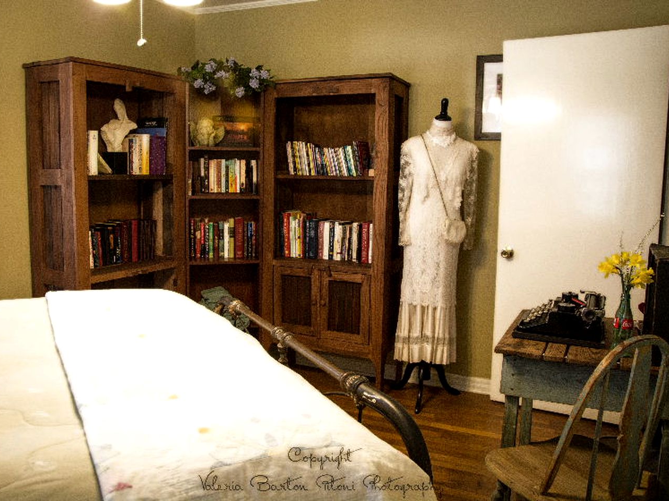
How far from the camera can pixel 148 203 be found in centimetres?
386

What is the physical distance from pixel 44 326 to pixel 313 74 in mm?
2617

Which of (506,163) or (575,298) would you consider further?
(506,163)

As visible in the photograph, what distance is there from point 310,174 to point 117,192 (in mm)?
1114

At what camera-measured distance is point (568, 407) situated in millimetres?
3491

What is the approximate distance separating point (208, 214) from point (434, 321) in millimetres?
1609

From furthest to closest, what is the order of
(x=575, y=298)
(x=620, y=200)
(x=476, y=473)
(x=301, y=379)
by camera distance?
(x=620, y=200), (x=476, y=473), (x=575, y=298), (x=301, y=379)

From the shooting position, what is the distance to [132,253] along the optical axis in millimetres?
3643

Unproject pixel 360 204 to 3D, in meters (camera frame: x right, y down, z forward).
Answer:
(0.16, -0.28, 4.02)

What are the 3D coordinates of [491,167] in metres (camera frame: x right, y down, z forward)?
(0.88, -0.47, 3.69)

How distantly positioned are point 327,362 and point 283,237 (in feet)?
7.98

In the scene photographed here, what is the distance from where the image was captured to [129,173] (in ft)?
11.5

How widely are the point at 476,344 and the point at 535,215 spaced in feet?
2.78

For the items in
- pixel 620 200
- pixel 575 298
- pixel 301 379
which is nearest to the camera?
pixel 301 379

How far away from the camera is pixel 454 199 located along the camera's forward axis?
3518 millimetres

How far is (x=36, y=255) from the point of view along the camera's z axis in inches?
127

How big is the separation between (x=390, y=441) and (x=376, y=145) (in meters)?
1.57

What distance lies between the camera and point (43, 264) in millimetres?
3245

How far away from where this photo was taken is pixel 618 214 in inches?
130

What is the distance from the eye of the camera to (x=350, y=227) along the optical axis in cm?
382

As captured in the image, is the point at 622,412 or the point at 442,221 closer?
the point at 622,412

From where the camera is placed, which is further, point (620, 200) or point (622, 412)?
point (620, 200)

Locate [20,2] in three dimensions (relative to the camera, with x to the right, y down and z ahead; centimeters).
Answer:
(-150, -119, 311)
